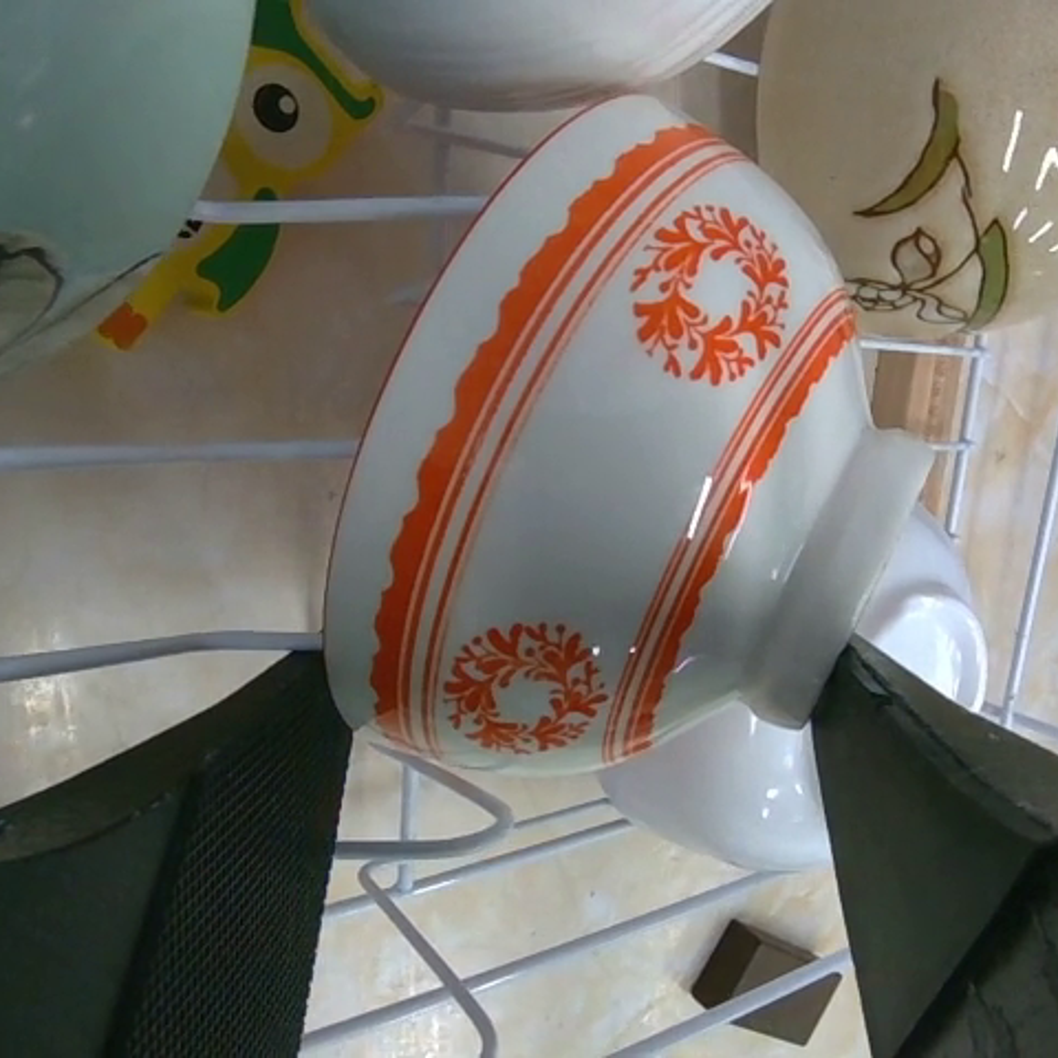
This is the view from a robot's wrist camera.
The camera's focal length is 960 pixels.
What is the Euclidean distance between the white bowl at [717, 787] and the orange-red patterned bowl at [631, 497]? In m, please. Approximately 0.111 m.
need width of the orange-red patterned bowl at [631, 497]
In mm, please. Approximately 66 mm.
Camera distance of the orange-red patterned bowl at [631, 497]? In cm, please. Approximately 11.2 cm.
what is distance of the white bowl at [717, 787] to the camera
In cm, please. Approximately 20.4 cm.
